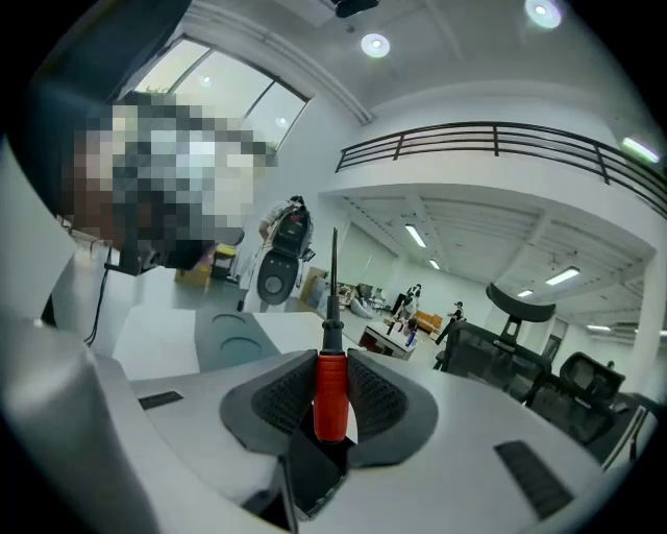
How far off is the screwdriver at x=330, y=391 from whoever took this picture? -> approximately 8.6 centimeters
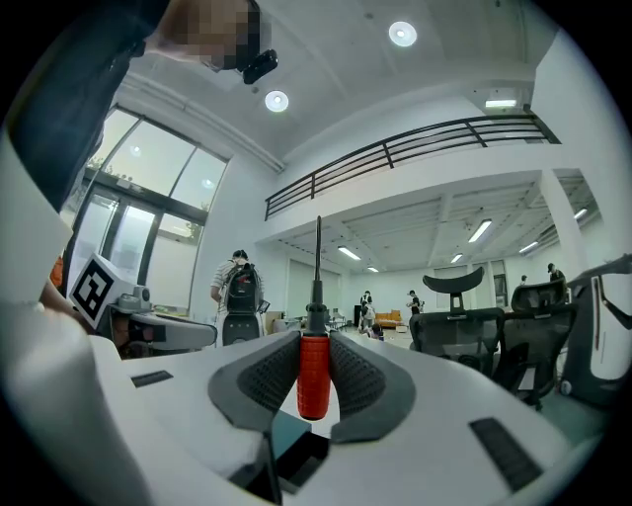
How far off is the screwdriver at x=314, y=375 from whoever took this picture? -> approximately 8.5 centimeters
